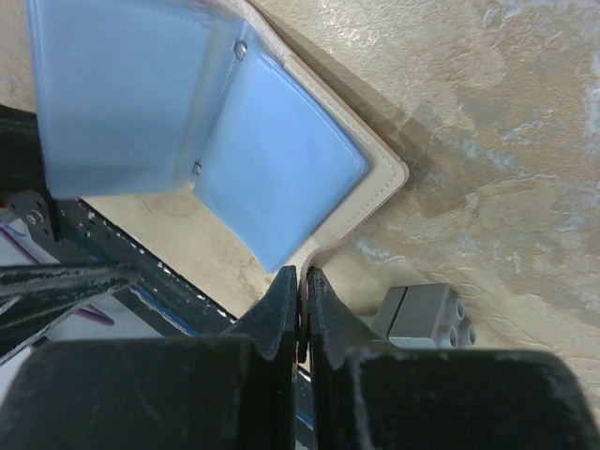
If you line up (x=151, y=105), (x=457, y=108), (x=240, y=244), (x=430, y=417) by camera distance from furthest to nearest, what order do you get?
1. (x=240, y=244)
2. (x=151, y=105)
3. (x=457, y=108)
4. (x=430, y=417)

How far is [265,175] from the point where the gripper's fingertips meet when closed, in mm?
45

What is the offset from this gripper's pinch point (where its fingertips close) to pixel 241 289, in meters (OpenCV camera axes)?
(-0.043, 0.022, 0.101)

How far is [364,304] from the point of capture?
0.646 feet

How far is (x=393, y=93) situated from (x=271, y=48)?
0.047m

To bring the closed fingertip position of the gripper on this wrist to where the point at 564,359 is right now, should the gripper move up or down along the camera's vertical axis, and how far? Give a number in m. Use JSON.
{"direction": "down", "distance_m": 0.037}

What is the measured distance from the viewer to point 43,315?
0.140m

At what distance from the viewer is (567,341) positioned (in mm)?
149

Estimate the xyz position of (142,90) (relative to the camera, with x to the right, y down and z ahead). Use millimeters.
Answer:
(-61, -52, 134)

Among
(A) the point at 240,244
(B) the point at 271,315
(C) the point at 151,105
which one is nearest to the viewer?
(B) the point at 271,315

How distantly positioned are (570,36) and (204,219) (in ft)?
0.617

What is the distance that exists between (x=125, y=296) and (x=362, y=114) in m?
0.305

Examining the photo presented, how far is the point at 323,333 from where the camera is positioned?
8.0cm

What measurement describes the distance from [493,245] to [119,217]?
0.251 metres

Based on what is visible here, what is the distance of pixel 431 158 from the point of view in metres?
0.132

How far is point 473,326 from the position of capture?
169 mm

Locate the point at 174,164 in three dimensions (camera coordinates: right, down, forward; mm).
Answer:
(-62, -31, 173)

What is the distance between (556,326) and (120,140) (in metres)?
0.191

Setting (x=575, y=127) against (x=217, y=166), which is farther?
(x=217, y=166)

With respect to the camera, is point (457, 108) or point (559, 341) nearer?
point (457, 108)

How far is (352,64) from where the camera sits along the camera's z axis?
0.412ft

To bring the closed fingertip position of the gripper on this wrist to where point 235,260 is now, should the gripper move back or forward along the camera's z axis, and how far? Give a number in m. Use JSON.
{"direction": "forward", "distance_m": 0.083}

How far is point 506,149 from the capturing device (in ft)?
0.388

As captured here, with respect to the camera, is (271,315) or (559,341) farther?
(559,341)

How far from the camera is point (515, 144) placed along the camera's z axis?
11.6 centimetres

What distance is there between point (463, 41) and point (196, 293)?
0.243m

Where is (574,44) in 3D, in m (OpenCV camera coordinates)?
(0.070, -0.049, 0.095)
